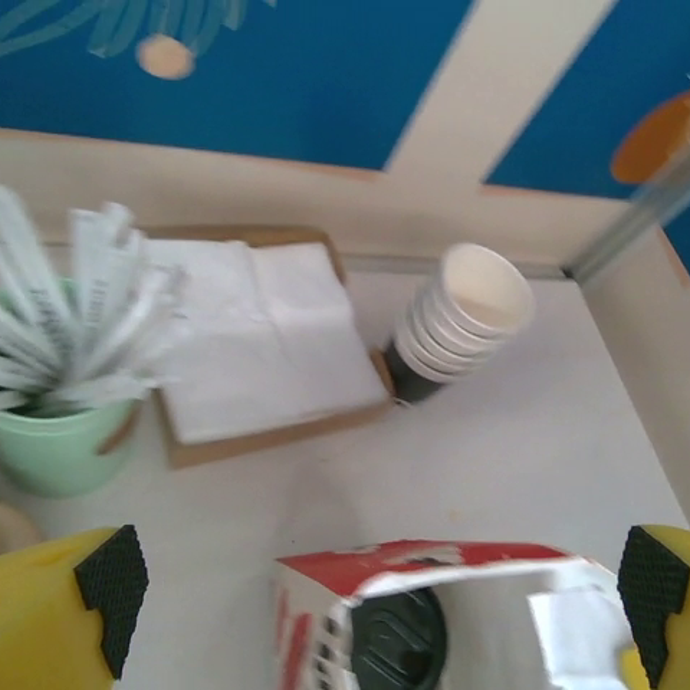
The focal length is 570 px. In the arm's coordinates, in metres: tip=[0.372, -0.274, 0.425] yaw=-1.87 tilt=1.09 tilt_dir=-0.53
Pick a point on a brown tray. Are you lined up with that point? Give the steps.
Brown tray: at (269, 437)
Spot straight below the gripper: (157, 682)
Error right in the image: about 0.057 m
Error up in the image: about 0.191 m
Image right, in the arm's axes = (cos(yaw), sin(yaw)) = (cos(-1.87), sin(-1.87)) = (-0.295, -0.956)
Image up, in the arm's axes = (-sin(yaw), cos(yaw)) = (0.956, -0.295)
Move = error right * image right + error up * image up = 0.057 * (-0.295, -0.956) + 0.191 * (0.956, -0.295) = (0.166, -0.111) m
New position = tip + move = (0.372, -0.274) + (0.166, -0.111) = (0.538, -0.385) m
Length of the move = sqrt(0.166^2 + (-0.111)^2) = 0.200 m
Lined up (within 0.02 m)? 0.200 >= 0.02, so no
